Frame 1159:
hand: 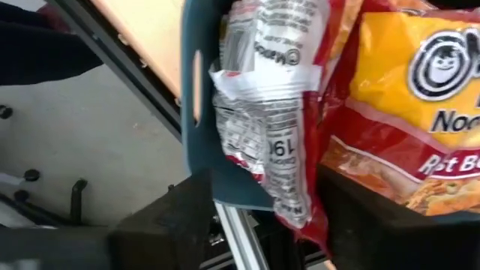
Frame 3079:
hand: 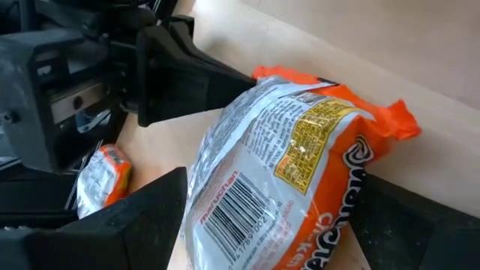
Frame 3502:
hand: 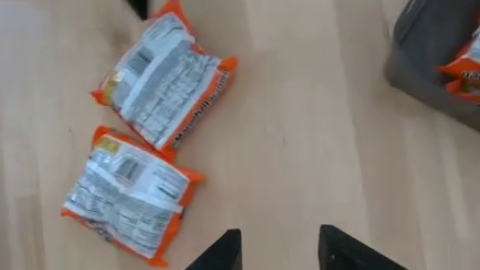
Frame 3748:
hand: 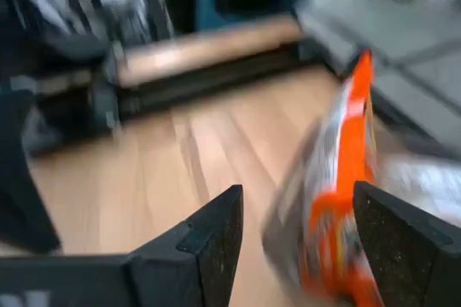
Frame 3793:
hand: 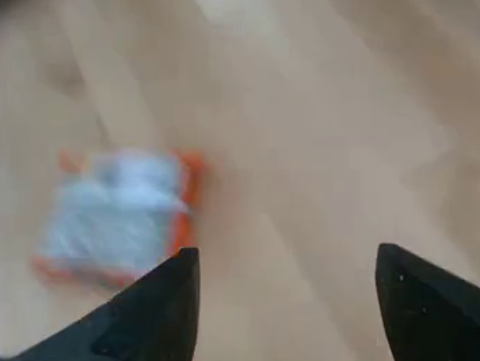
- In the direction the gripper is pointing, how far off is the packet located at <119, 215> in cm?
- 21.2cm
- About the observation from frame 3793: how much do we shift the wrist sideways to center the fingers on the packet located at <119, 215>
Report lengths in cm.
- Left by 10.5cm
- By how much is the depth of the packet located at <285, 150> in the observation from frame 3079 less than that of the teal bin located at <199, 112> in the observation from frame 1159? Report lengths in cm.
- 4.2cm
